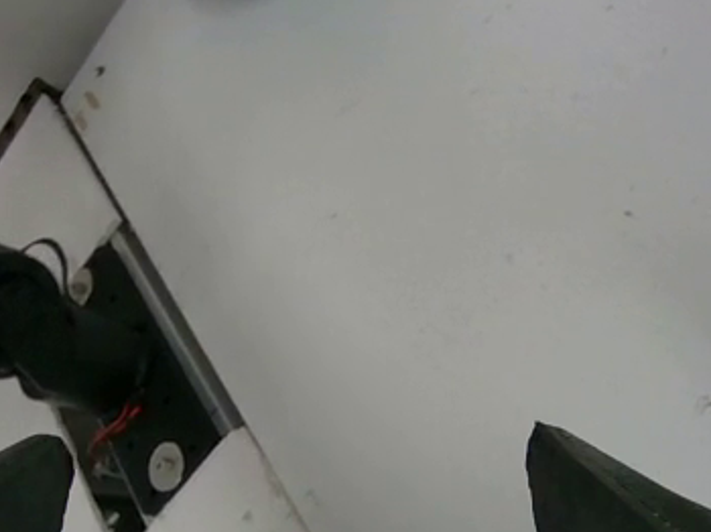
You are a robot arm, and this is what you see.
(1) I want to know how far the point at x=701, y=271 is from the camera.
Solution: Around 0.323 m
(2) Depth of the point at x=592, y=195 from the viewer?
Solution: Around 0.361 m
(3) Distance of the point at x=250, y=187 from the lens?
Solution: Around 0.502 m
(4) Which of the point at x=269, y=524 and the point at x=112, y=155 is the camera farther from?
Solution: The point at x=112, y=155
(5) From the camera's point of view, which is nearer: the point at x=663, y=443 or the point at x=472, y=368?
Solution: The point at x=663, y=443
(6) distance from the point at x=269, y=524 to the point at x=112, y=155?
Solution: Around 0.323 m
